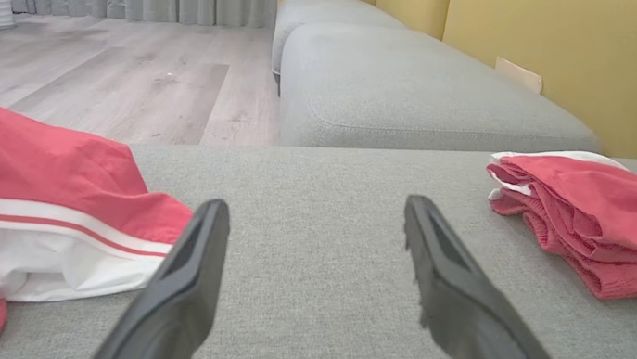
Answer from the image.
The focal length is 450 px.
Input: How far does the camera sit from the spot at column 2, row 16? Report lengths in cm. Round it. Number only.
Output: 289
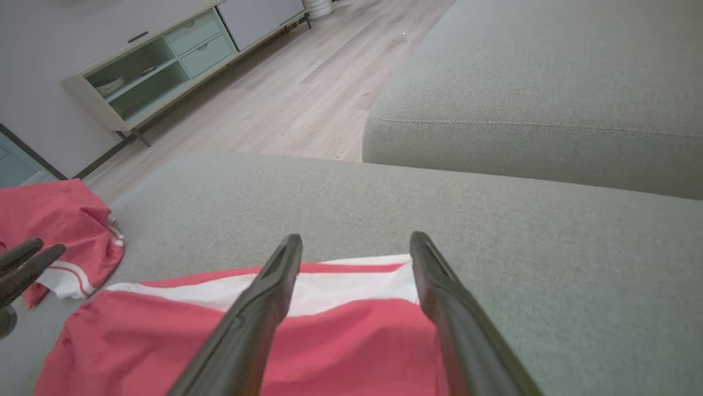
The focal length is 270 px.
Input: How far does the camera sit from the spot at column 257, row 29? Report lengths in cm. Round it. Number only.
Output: 220
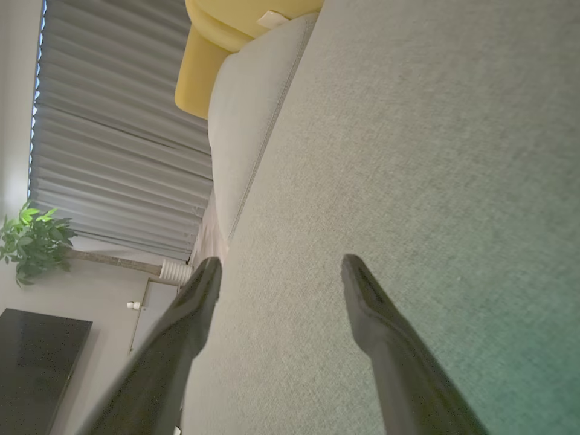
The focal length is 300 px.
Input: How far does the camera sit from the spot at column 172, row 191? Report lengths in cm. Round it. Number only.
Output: 393
